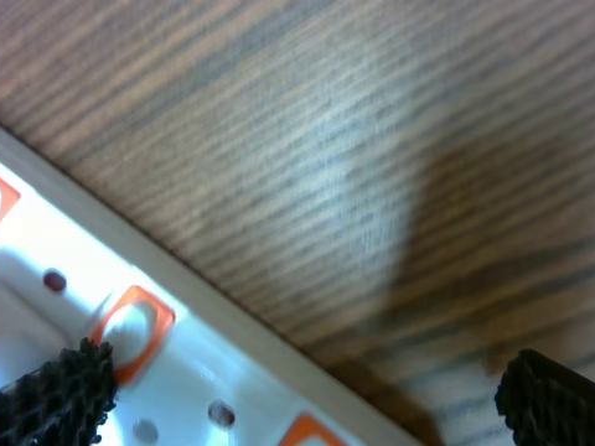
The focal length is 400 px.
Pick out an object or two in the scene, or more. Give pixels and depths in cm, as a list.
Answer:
- orange-red switch [132, 328]: 10.4 cm

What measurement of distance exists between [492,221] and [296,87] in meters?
0.063

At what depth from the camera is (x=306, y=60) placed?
10.9 cm

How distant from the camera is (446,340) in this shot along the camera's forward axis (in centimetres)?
10.7

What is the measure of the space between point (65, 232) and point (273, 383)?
67 millimetres

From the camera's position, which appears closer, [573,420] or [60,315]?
[573,420]

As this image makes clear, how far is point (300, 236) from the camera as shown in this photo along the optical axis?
0.115 metres

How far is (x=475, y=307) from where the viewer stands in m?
0.105

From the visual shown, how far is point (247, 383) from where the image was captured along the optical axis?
9.9 centimetres

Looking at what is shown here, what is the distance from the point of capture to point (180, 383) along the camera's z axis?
10.1cm

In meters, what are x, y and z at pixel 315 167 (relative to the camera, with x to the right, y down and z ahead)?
(0.005, -0.015, 0.111)

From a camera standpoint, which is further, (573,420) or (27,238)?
(27,238)

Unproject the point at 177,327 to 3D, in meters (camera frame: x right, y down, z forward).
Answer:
(-0.030, 0.026, 0.102)

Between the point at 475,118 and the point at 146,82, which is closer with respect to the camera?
the point at 475,118

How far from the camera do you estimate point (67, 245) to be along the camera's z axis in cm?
10.8

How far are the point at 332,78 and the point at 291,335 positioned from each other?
7.3 cm

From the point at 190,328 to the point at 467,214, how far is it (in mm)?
77

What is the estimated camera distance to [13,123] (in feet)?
0.442
